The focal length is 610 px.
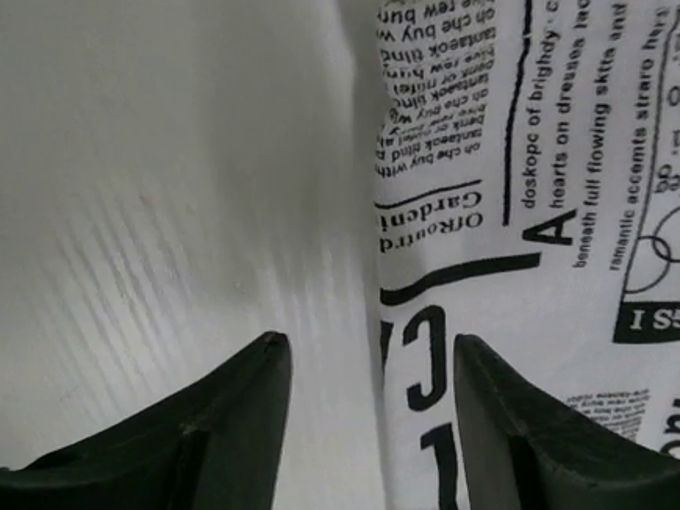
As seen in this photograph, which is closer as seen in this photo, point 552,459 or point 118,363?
point 552,459

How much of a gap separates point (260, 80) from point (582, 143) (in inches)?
3.10

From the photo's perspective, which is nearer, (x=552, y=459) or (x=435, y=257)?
(x=552, y=459)

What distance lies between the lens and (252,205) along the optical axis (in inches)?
5.83

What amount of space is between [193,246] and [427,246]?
0.191ft

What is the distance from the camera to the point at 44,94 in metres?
0.13

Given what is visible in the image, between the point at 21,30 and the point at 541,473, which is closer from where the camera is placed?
the point at 541,473

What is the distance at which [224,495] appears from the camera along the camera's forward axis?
0.09 m

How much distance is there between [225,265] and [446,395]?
8.0 centimetres

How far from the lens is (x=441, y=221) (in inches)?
6.08

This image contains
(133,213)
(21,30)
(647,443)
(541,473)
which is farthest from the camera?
(647,443)

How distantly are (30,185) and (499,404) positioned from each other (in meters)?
0.11

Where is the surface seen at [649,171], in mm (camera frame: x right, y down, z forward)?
(80, -22, 153)

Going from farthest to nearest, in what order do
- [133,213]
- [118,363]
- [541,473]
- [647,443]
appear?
1. [647,443]
2. [118,363]
3. [133,213]
4. [541,473]

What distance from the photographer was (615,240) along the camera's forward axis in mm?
163

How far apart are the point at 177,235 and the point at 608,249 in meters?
0.11

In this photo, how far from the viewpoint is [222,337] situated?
16.6cm

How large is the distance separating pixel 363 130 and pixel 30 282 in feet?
0.29

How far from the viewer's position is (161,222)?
14.8 centimetres

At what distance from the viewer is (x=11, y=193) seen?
0.14 meters

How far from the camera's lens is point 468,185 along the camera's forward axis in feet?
0.49

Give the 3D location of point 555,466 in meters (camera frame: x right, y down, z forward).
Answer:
(0.024, 0.023, 0.064)

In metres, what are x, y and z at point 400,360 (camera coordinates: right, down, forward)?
(0.018, 0.030, 0.175)
